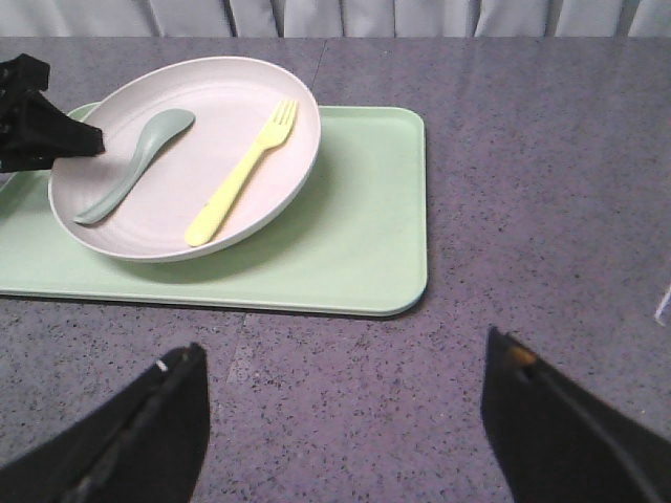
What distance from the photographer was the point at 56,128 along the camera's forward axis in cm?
41.0

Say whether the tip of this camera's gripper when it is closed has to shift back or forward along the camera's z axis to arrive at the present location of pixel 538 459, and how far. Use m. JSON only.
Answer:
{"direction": "back", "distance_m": 0.028}

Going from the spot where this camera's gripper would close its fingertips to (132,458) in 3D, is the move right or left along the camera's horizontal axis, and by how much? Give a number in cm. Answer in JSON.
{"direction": "left", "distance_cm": 3.3}

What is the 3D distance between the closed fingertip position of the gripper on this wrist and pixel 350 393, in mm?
215

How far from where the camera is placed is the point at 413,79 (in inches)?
23.99

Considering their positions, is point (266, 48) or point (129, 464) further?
point (266, 48)

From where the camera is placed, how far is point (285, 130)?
0.48 meters

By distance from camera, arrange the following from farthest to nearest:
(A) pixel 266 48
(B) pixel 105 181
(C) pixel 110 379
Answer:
(A) pixel 266 48 → (B) pixel 105 181 → (C) pixel 110 379

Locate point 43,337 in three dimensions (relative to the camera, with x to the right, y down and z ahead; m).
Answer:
(-0.203, 0.069, 0.366)

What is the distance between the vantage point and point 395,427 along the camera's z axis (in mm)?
306

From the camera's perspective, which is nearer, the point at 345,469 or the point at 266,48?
the point at 345,469

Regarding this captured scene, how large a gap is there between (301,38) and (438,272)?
0.46 metres

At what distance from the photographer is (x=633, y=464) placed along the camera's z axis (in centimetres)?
6.7

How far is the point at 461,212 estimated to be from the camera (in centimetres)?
43.6

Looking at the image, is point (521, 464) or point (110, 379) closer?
point (521, 464)

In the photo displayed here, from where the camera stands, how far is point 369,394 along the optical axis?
321mm

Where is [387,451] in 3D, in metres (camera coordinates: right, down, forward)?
(0.031, 0.121, 0.296)

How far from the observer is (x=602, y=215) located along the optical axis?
425 millimetres

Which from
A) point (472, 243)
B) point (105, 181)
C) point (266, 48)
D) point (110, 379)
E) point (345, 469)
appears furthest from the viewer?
point (266, 48)

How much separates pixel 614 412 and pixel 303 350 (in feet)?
0.91

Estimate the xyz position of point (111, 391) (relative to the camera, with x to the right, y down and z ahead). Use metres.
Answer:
(-0.141, 0.097, 0.333)

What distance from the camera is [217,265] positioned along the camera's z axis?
0.40m

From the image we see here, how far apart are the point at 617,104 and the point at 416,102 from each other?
0.21 meters

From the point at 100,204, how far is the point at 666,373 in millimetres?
438

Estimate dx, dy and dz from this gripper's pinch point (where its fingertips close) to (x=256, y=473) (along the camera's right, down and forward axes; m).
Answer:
(-0.045, 0.099, 0.174)

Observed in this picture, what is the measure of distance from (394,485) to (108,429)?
0.779 ft

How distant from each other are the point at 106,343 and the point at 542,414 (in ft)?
1.10
